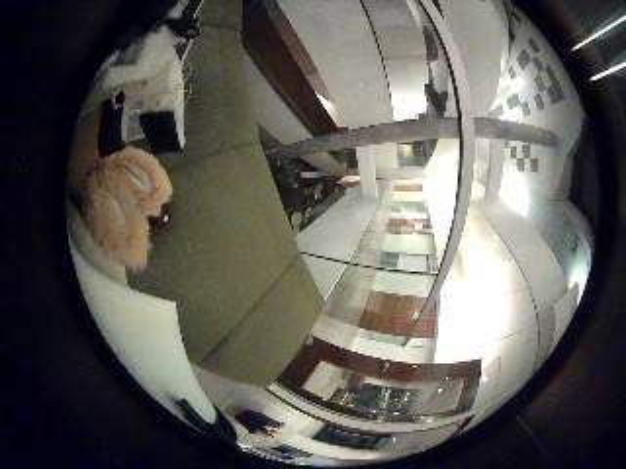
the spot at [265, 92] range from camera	355 cm.
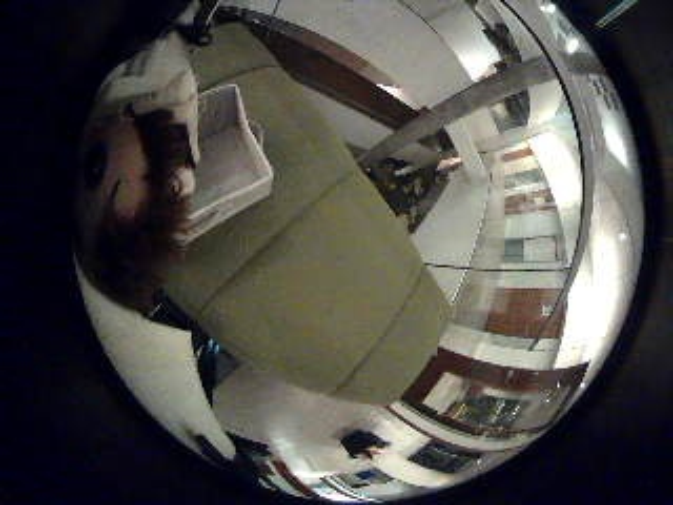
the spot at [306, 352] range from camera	38 cm.
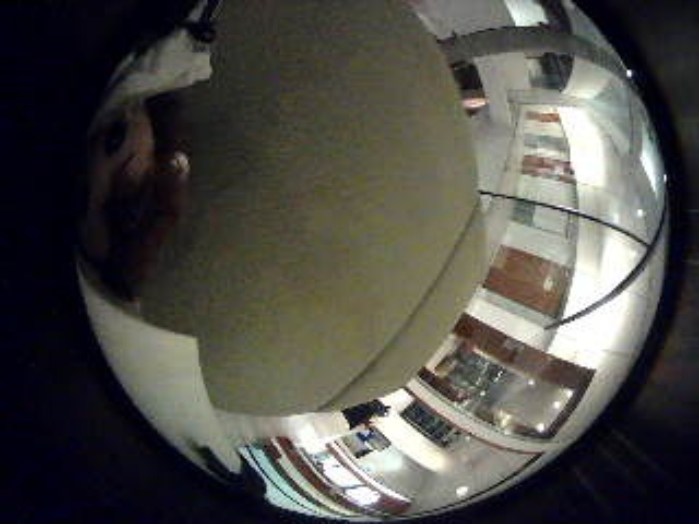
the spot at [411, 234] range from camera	23 cm.
